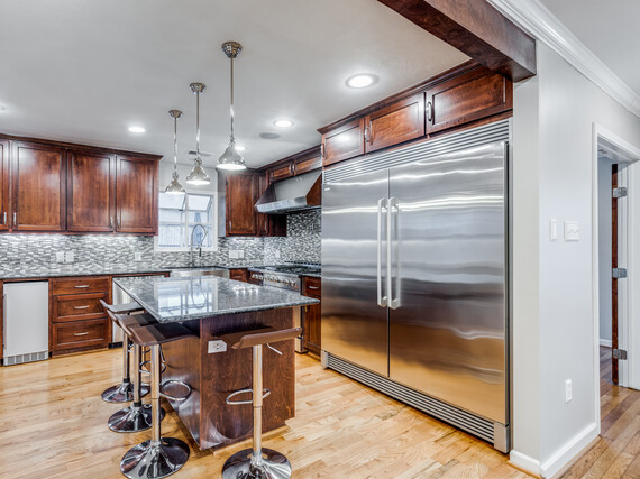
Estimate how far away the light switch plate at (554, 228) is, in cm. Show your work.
Edges: (553, 218), (553, 241)
Physical size ≈ 13.0 cm
Size in pixels = 241 − 218 = 23 px
Focal length ≈ 360 px
Depth = focal length × physical size ÷ size in pixels = 360 × 13.0 ÷ 23 = 203.5 cm
